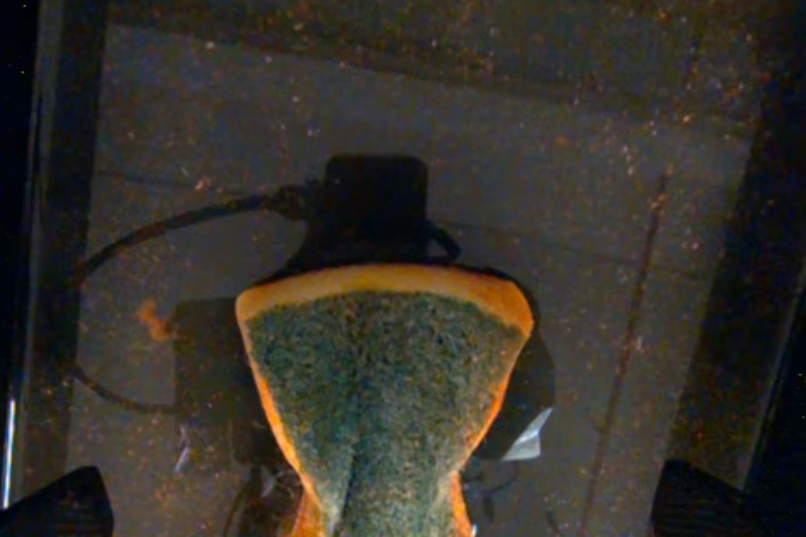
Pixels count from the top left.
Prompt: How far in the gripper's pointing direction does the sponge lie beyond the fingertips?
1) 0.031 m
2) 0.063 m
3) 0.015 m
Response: 3) 0.015 m

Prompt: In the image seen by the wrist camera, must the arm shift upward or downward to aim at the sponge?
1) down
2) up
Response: 2) up

